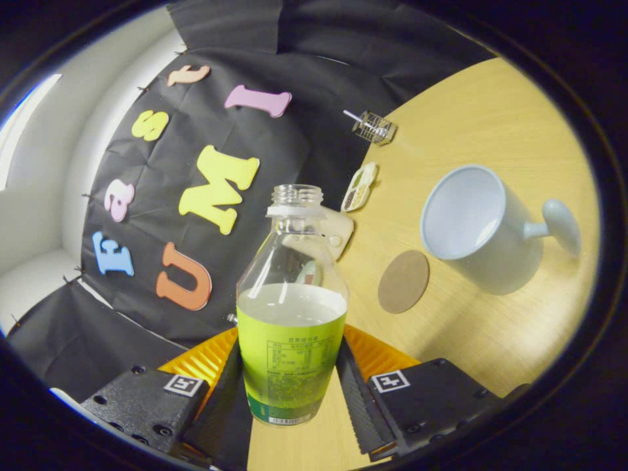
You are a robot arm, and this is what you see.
Q1. Is distance camera to the uncapped bottle at (291, 326) smaller than 0.04 metres? (Y/N)
A1. N

Q2. Is distance camera to the coaster at (403, 281) smaller than 0.4 metres? (Y/N)
A2. Y

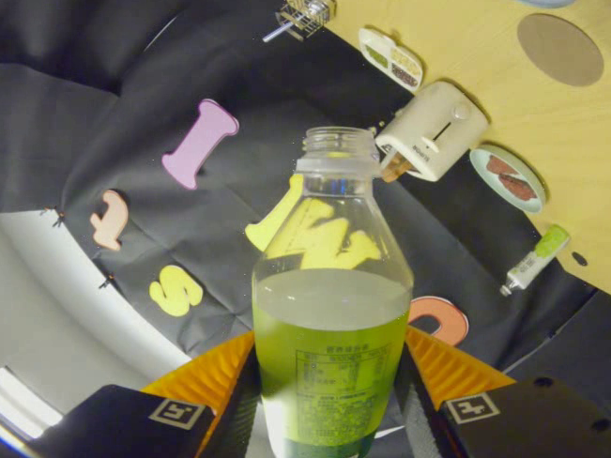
Q3. Is distance camera to the bottle at (330, 311) smaller than 0.04 metres? (Y/N)
A3. N

Q4. Is distance camera to the spot at (115, 323) smaller than 2.8 metres? (Y/N)
A4. Y

